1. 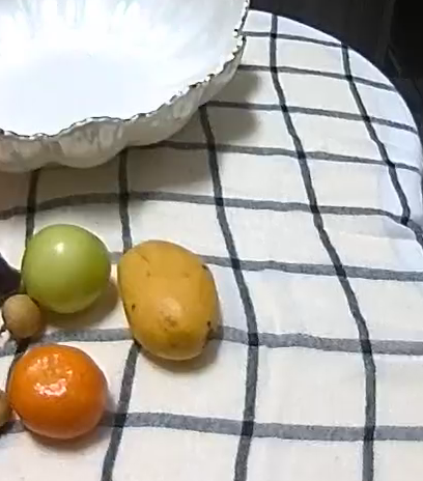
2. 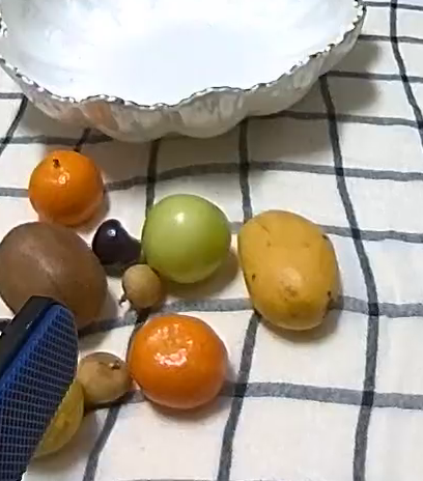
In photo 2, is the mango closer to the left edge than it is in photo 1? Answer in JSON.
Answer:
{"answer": "no"}
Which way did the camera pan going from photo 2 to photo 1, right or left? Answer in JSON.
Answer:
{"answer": "right"}
